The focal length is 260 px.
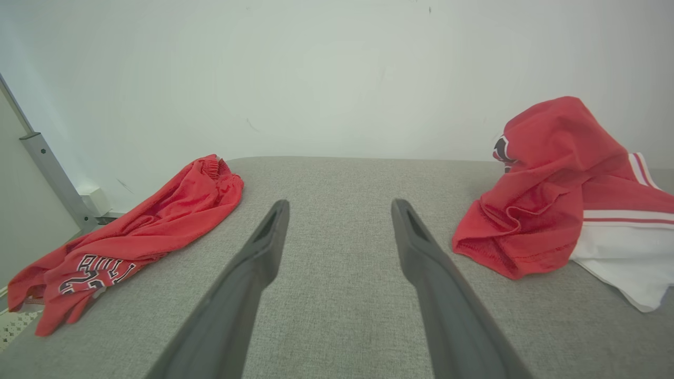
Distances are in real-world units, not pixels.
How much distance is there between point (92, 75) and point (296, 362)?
2.776 feet

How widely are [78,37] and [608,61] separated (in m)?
1.18

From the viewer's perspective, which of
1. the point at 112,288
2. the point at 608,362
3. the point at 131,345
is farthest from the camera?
the point at 112,288

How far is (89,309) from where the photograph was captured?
231mm

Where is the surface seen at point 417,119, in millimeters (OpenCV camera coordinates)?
(184, -188, 582)

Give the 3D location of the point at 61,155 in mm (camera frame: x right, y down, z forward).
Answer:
(-820, -138, 716)

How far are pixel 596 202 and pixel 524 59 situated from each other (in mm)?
407

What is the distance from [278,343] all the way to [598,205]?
0.33 metres

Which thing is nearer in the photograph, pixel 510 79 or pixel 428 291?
pixel 428 291

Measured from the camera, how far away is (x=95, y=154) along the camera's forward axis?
0.72m

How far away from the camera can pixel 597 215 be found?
0.777ft

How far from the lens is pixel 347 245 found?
271 mm

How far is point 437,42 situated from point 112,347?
662 mm

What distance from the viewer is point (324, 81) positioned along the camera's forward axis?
1.849 feet

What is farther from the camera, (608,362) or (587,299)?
(587,299)

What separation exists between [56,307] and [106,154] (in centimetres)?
69.5

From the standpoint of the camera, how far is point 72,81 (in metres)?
0.62

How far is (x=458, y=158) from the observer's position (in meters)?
0.61

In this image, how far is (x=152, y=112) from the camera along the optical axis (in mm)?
642

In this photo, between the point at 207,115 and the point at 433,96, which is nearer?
the point at 433,96

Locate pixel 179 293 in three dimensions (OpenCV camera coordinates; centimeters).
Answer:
(-14.9, 8.7, 23.8)

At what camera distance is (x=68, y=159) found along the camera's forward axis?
73.2 cm

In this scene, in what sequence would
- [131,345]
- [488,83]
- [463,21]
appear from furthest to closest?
[488,83] > [463,21] > [131,345]
